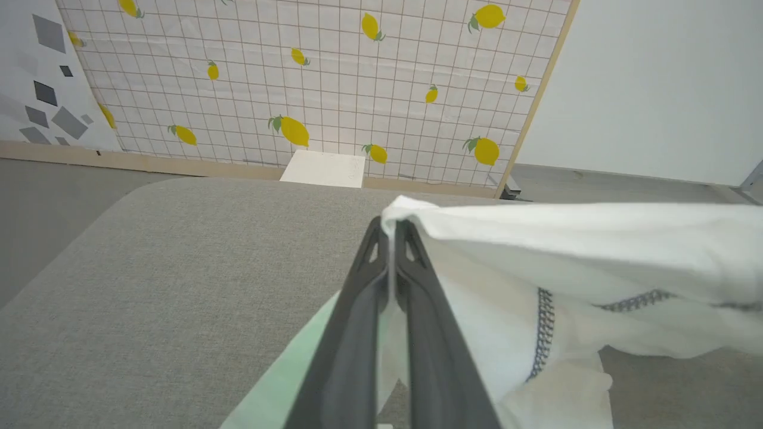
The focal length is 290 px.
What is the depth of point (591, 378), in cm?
22.7
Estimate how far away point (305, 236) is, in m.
0.336
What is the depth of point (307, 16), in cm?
69.1
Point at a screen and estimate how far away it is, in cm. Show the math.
Pixel: (298, 77)
Endpoints: (95, 95), (536, 95)
Apparent size = 536 - 95 = 441 px
Real size ≈ 125.7 cm
Distance = focal length × real size / apparent size = 290 × 125.7 / 441 = 82.7 cm
